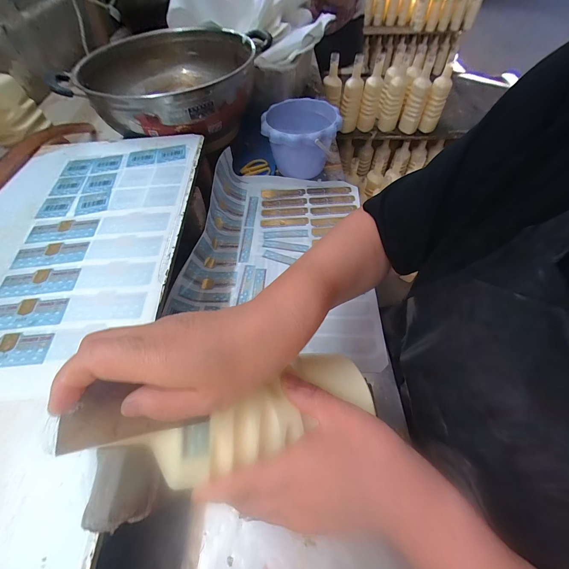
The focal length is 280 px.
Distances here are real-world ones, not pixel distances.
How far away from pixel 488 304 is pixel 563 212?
0.242 ft

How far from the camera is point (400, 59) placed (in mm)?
1144

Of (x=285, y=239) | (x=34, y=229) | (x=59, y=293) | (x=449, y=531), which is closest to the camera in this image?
(x=449, y=531)

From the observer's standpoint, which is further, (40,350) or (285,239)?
(285,239)

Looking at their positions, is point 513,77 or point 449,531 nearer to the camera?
point 449,531

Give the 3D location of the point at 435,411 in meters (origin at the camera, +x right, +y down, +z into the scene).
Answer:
(0.139, 0.117, 0.256)

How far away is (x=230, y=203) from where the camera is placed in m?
0.56

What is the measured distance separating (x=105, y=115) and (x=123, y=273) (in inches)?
13.81

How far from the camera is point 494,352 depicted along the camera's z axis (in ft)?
0.70

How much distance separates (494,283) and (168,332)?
0.24 meters

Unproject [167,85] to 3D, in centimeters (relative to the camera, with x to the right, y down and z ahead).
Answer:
(-25.7, -43.8, 61.2)

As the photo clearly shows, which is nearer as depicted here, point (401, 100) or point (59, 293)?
point (59, 293)

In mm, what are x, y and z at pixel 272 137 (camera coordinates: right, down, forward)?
(-23, -274, 519)

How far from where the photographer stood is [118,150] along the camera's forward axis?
474 mm

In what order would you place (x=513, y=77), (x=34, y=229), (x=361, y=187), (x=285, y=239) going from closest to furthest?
(x=34, y=229)
(x=285, y=239)
(x=361, y=187)
(x=513, y=77)

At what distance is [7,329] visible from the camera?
11.93 inches

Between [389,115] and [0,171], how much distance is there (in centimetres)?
134.5

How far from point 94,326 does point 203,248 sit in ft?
0.70

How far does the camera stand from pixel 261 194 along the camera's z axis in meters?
0.58

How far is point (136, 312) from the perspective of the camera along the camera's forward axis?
30.0cm

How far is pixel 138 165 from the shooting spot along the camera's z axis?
0.44 metres

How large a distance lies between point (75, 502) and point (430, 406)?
0.31 meters

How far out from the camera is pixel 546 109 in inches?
7.19
